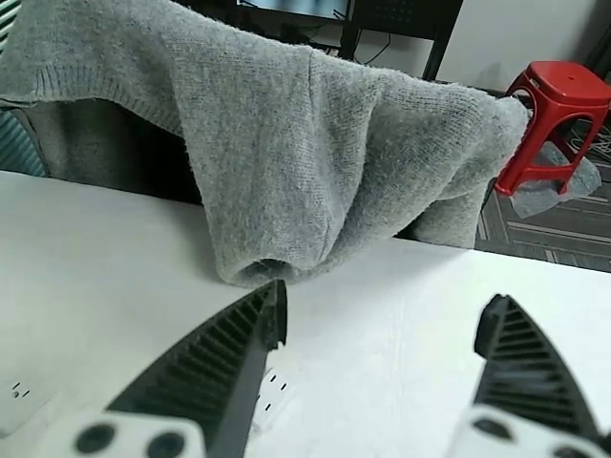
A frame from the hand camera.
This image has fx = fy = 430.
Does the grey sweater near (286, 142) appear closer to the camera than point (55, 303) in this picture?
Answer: yes
